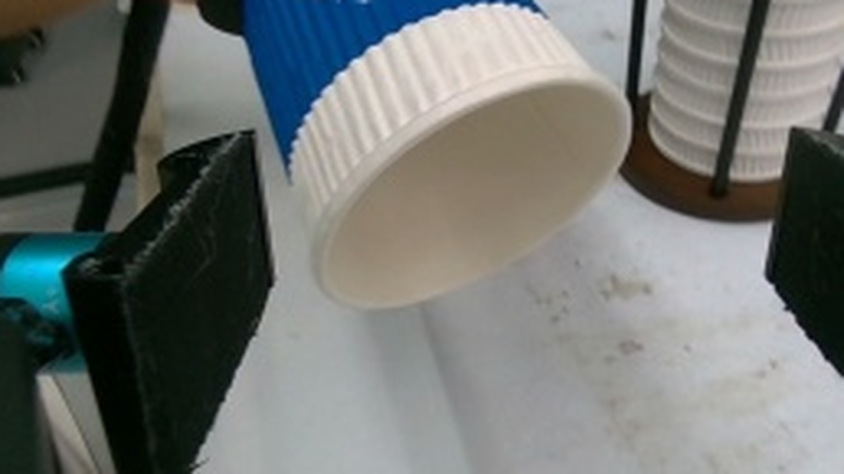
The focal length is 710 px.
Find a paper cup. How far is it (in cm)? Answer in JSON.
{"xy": [446, 116], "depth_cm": 11.4}
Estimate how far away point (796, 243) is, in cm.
10.2
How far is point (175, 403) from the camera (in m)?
0.075
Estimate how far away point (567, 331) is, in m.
0.273
